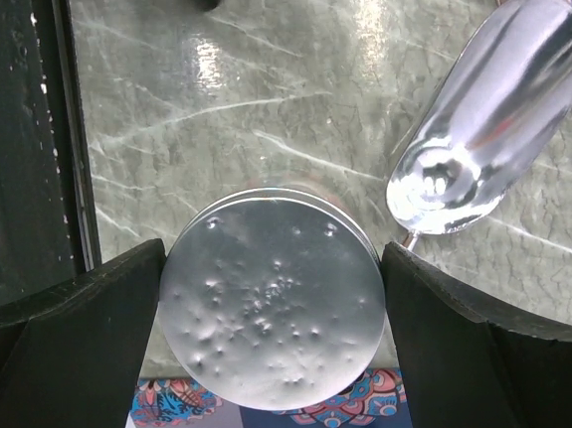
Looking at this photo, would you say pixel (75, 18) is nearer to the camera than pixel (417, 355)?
No.

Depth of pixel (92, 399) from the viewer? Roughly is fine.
About 95 millimetres.

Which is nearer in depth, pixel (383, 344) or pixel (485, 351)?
Pixel (485, 351).

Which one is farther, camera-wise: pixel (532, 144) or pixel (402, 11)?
Pixel (402, 11).

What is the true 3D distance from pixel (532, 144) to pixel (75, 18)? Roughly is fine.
About 250 millimetres.

